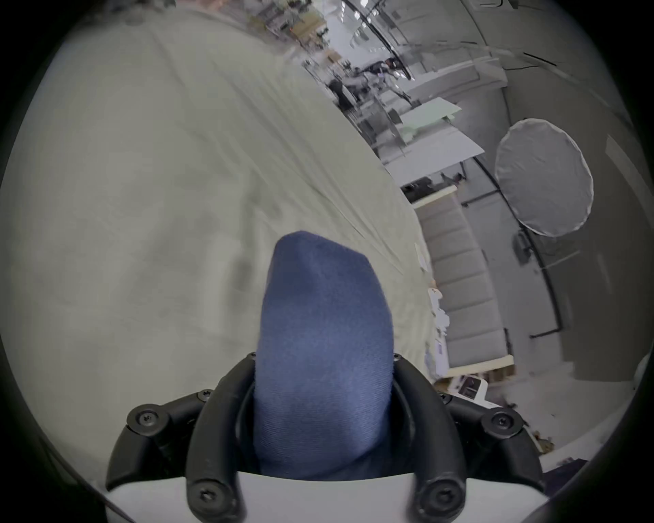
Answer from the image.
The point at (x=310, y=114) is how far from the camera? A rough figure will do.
Depth: 18 in.

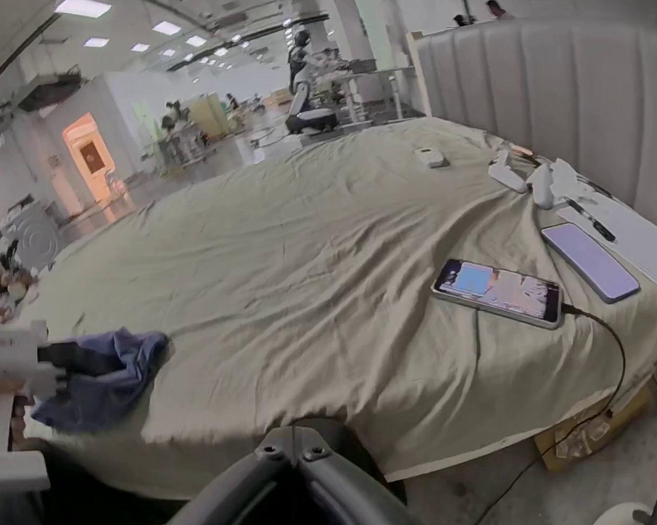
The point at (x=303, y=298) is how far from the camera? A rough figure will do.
Depth: 15 in.

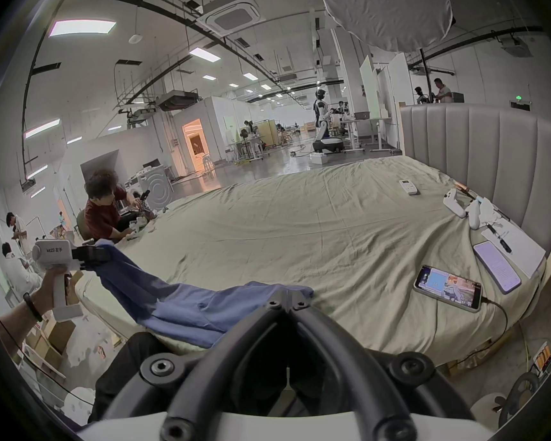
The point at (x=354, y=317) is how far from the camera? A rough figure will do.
Depth: 11 in.

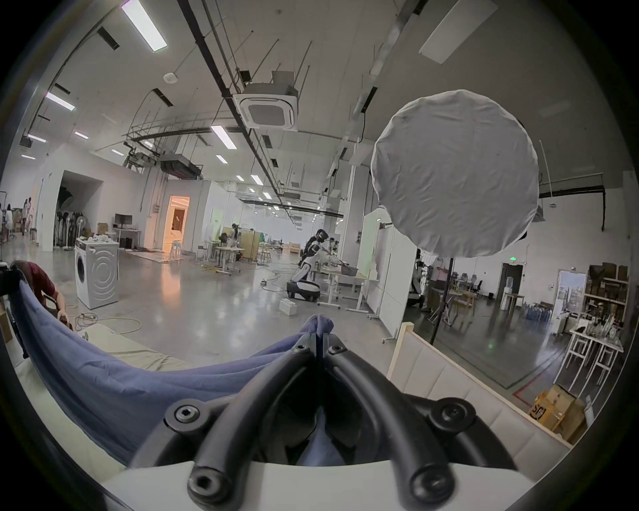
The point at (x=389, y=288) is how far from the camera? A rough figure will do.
Depth: 119 in.

